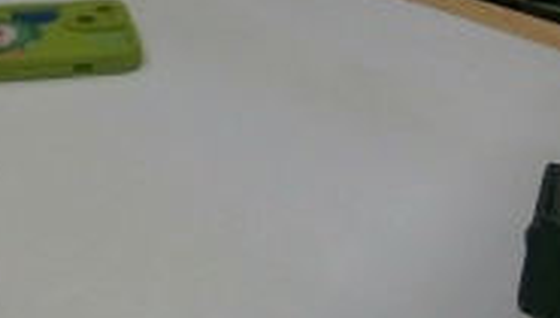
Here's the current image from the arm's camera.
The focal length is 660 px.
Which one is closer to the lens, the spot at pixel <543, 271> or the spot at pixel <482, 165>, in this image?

That would be the spot at pixel <543, 271>.

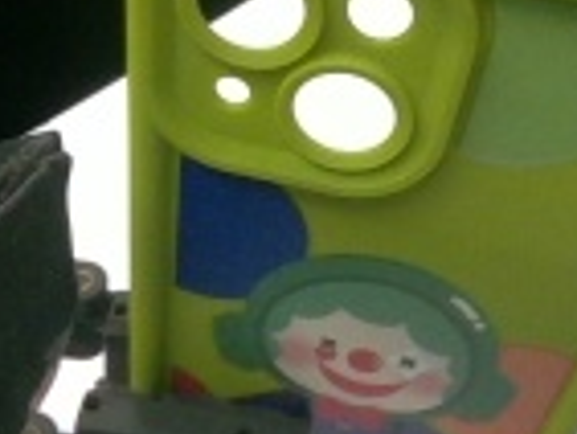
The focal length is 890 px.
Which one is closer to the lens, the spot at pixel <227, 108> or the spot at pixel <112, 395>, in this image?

That would be the spot at pixel <227, 108>.

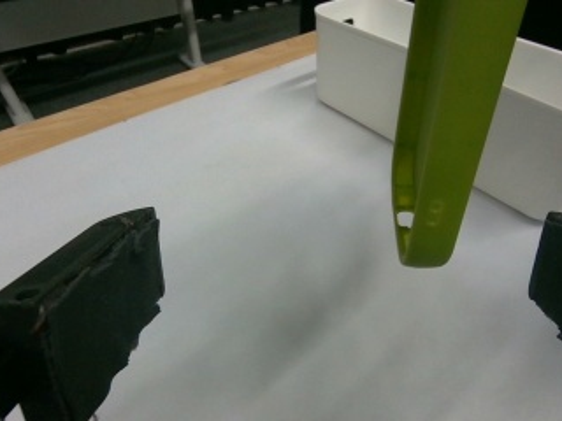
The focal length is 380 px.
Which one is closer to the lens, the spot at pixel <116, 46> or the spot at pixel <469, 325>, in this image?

That would be the spot at pixel <469, 325>.

